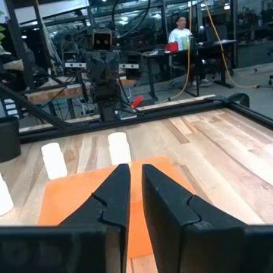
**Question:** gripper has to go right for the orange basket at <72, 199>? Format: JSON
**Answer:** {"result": false}

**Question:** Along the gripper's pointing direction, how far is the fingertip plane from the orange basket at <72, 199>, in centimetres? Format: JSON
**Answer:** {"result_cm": 20.1}

